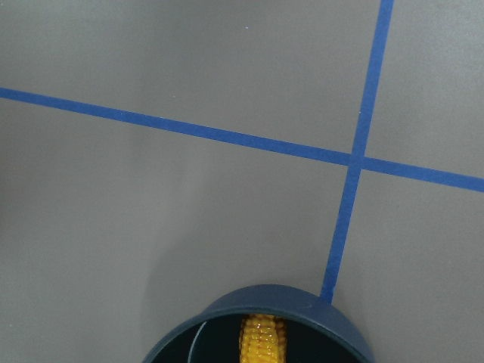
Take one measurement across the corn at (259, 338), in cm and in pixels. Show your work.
True size ≈ 3.6 cm
Opposite edges: (239, 338), (286, 338)
Size in the image = 286 - 239 = 47 px
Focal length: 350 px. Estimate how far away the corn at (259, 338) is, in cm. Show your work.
Distance = focal length · true size / size in the image = 350 · 3.6 / 47 = 26.8 cm
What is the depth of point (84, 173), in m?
0.326
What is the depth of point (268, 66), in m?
0.296
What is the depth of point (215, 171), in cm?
30.1
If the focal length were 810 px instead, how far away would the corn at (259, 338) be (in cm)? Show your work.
Distance = focal length · true size / size in the image = 810 · 3.6 / 47 = 62.0 cm
